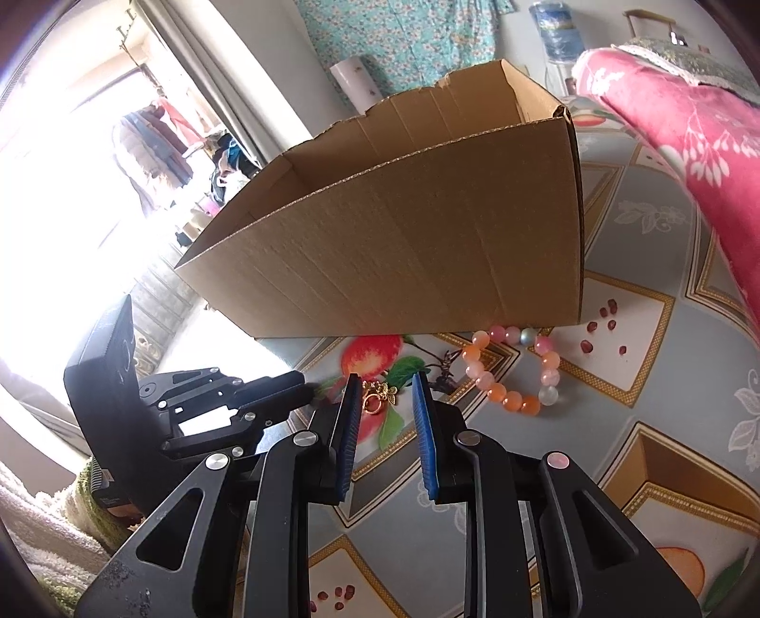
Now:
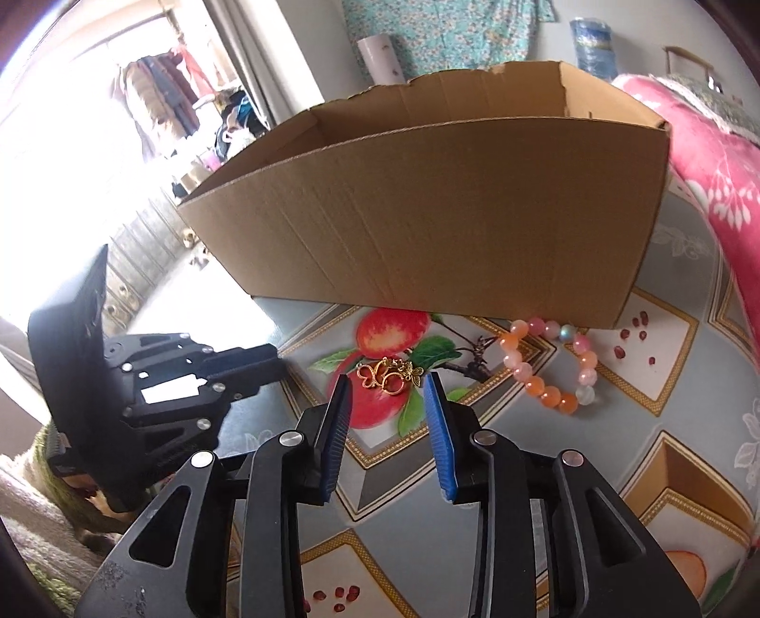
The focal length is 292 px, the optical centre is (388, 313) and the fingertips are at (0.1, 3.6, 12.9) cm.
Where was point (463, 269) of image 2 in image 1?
[412, 293]
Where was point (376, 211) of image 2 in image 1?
[324, 257]
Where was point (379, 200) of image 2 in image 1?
[322, 248]
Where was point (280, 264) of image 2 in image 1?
[268, 309]
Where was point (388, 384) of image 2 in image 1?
[368, 404]
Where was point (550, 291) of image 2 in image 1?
[500, 301]
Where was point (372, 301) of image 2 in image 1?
[352, 332]
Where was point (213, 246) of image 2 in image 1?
[211, 301]
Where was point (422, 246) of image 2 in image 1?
[370, 279]
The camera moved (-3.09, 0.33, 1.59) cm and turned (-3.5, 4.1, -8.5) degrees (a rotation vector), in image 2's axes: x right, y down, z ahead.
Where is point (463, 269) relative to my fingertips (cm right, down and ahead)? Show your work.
Same point in image 1: (412, 293)
Lens distortion: small
With the camera's turn undone = (412, 293) rotated by (3.5, -4.1, 8.5) degrees = (395, 277)
Shift in x = 395 − 463 = -68 px
Pixels from centre = 395 − 388 = 7 px
Depth = (focal length × move right − pixels from centre × move ahead) / shift = (292 × (-3.09) − 7 × 1.59) / (-68) = (-902.28 − 11.13) / (-68) = -913.41 / (-68) = 13.4 cm
Right of the camera = (x − centre x) × depth / focal length = (463 − 388) × 13.4 / 292 = 3.4 cm
Down from the camera = (y − centre y) × depth / focal length = (269 − 313) × 13.4 / 292 = -2.0 cm
From the fingertips = (right, down, depth) − fingertips = (3.4, -2.0, 13.4) − (0.1, 3.6, 12.9) = (3.3, -5.6, 0.5) cm
Between the fingers? no
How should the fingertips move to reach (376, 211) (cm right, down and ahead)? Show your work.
Same point in image 1: (324, 257)
Lens distortion: small
With the camera's turn undone = (324, 257) rotated by (3.5, -4.1, 8.5) degrees = (311, 226)
Shift in x = 311 − 376 = -65 px
Pixels from centre = 311 − 388 = -77 px
Depth = (focal length × move right − pixels from centre × move ahead) / shift = (292 × (-3.09) − (-77) × 1.59) / (-65) = (-902.28 − (-122.43)) / (-65) = -779.85 / (-65) = 12.0 cm
Right of the camera ≈ -0.5 cm
Down from the camera ≈ -4.4 cm
From the fingertips = (right, down, depth) − fingertips = (-0.5, -4.4, 12.0) − (0.1, 3.6, 12.9) = (-0.6, -8.0, -0.9) cm
Between the fingers? no
